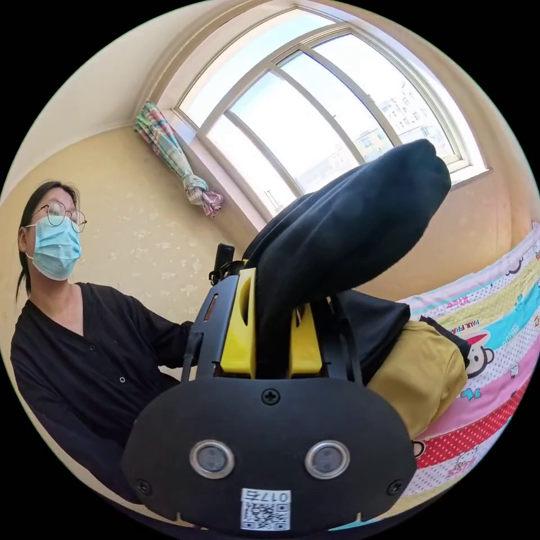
(1) Which one is deeper in the image, the spot at pixel [275, 163] or the spot at pixel [240, 221]?
Solution: The spot at pixel [240, 221].
(2) Which one is deeper in the image, the spot at pixel [294, 386] or the spot at pixel [266, 218]?
Solution: The spot at pixel [266, 218].
(3) Which one is deeper in the image, the spot at pixel [316, 363] or the spot at pixel [180, 309]?
Solution: The spot at pixel [180, 309].
(4) How far off is the spot at pixel [320, 370] from the spot at pixel [266, 218], in meters?
Solution: About 1.469 meters.
(5) Estimate how far from the lens the spot at pixel [320, 370] is. I need it in meters.
Solution: About 0.061 meters.
(6) What is the Euclidean distance between the spot at pixel [240, 221] and the spot at pixel [294, 386], in meters?
Solution: About 1.473 meters.
